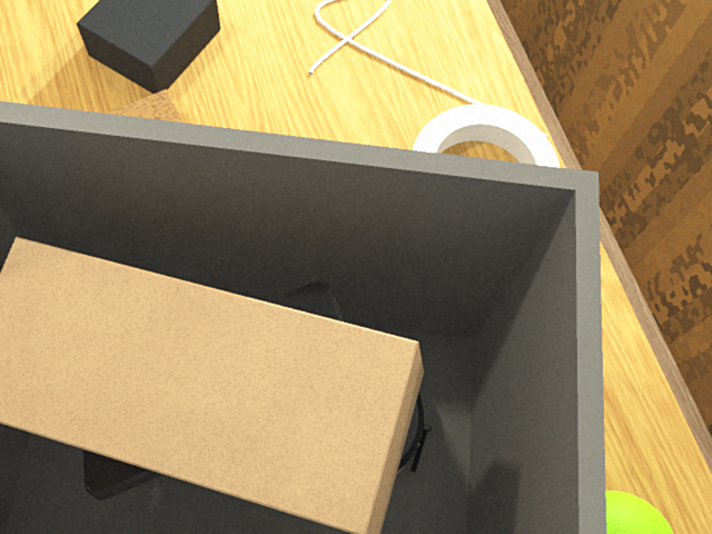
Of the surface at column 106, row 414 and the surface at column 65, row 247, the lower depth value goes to the surface at column 106, row 414.
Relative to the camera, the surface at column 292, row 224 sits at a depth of 15.9 inches.
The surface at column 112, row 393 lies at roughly 12.6 inches from the camera.
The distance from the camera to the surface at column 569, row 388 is 12.6 inches.
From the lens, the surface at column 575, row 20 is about 47.9 inches away.
